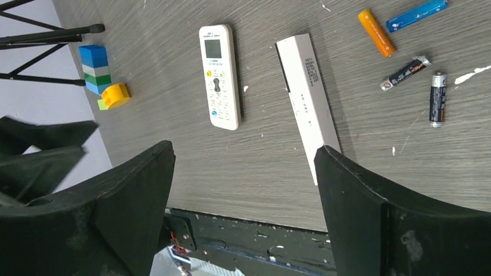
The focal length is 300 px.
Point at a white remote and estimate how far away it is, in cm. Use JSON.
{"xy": [219, 65], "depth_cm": 36.3}
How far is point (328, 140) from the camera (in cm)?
29.2
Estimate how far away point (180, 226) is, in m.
0.597
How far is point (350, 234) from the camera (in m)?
0.093
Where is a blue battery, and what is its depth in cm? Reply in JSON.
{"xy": [437, 5], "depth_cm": 21.0}
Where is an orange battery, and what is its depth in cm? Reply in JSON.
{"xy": [368, 22], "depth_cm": 24.4}
